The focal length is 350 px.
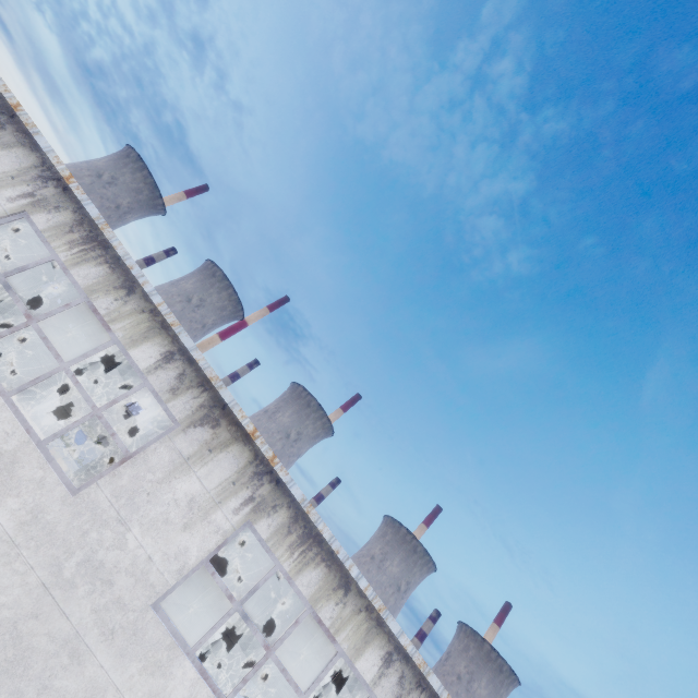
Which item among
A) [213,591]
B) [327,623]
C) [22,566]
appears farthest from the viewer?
[213,591]

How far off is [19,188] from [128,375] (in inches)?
639

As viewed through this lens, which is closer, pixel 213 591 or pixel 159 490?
pixel 159 490

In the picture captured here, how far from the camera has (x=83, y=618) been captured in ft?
19.5

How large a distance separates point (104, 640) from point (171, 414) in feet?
12.7

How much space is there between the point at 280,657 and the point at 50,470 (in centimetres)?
2098

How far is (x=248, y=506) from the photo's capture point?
24.0ft

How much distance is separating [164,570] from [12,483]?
9.97ft

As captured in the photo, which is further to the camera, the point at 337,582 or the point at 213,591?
the point at 213,591

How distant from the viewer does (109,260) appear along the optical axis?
7.66m

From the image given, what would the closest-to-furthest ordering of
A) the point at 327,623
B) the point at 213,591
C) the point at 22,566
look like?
the point at 22,566 → the point at 327,623 → the point at 213,591

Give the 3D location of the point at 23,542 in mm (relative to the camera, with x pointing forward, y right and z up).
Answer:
(5930, -5531, -3289)

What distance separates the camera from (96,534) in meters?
6.30

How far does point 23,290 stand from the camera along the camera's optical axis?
20656mm

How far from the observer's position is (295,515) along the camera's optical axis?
24.9 feet

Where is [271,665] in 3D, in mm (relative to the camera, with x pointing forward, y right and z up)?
(19938, -4455, -18100)

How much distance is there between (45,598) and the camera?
230 inches

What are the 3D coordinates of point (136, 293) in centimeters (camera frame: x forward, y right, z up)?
(767, -466, 121)

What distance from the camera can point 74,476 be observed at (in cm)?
1931

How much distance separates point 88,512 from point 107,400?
17189 millimetres

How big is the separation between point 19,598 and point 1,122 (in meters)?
9.51

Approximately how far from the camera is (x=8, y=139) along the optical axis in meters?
7.60

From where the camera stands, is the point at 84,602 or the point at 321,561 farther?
the point at 321,561
